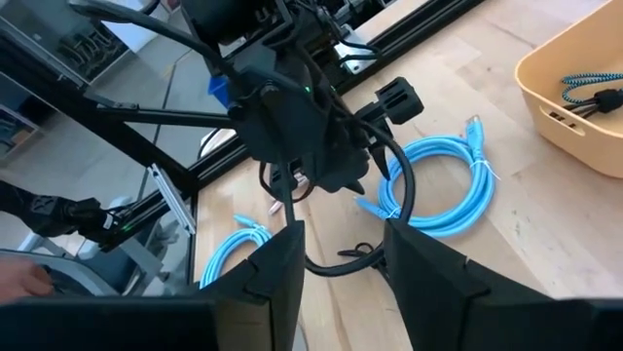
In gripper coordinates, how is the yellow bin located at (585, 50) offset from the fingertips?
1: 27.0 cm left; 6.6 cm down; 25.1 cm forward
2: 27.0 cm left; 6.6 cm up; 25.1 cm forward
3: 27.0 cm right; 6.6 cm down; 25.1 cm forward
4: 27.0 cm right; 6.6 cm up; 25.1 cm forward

4

